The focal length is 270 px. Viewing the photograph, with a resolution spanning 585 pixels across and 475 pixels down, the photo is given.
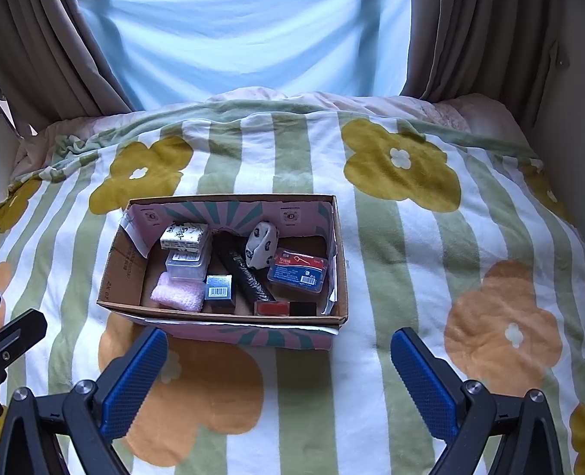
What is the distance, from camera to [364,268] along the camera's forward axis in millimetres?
381

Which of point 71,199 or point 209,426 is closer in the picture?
point 209,426

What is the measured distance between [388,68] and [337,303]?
0.840m

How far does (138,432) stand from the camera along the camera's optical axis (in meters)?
0.244

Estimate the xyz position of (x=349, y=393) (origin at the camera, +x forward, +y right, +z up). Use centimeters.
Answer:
(28.6, 7.5, -19.4)

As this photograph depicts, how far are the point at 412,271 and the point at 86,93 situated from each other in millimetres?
1096

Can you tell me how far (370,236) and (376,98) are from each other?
1.482ft

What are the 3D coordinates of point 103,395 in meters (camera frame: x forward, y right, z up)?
(0.056, -0.059, -0.049)

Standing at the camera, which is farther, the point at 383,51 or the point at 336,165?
the point at 383,51

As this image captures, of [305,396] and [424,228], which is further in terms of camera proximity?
[424,228]

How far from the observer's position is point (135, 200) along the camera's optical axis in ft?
1.155

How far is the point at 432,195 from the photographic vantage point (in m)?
0.441

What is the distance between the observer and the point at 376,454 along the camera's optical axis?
9.10 inches

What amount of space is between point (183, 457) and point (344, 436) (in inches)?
8.19

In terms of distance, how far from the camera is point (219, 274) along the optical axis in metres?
0.387

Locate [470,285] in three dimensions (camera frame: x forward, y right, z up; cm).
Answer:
(35.3, 28.8, -7.2)

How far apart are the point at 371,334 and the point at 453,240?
0.667ft

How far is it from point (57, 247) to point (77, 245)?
68 mm

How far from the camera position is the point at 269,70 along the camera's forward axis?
79.7 centimetres

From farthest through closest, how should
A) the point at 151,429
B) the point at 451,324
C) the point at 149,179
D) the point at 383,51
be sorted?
the point at 383,51 > the point at 149,179 > the point at 451,324 > the point at 151,429

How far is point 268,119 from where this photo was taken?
54.3 centimetres

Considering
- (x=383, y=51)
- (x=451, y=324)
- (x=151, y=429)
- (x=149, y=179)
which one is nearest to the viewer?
(x=151, y=429)

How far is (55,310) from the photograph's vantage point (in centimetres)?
32.2
